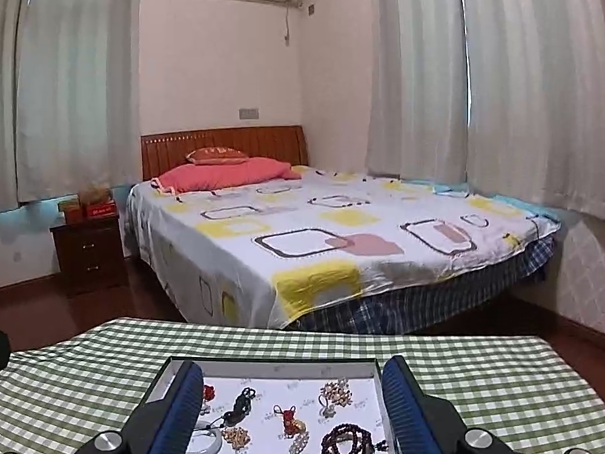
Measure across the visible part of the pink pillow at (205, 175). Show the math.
Physical size ≈ 94.3 cm
Edge pixels: (152, 181), (291, 168)
Size in pixels = √((291 − 152)² + (181 − 168)²) = 140 px
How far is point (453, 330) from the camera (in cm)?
133.9
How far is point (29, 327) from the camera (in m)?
1.72
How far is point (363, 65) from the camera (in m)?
2.31
